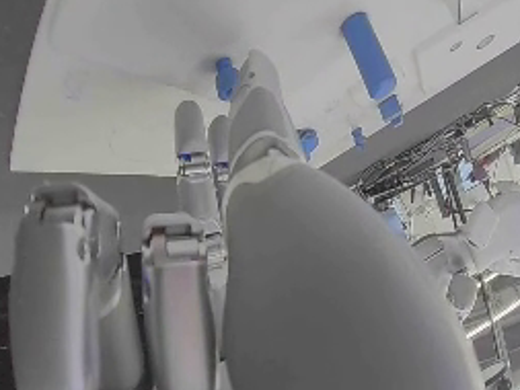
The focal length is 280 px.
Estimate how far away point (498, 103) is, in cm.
62.4
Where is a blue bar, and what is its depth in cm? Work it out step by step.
Location: (379, 81)
Edge pixels: (351, 17), (387, 96)
Apparent size = sqrt((387 - 351)^2 + (96 - 17)^2) = 87 px
Actual size: about 4.3 cm
Distance = focal length * actual size / apparent size = 280 * 4.3 / 87 = 13.8 cm
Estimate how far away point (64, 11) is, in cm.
7.8
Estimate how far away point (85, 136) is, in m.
0.14
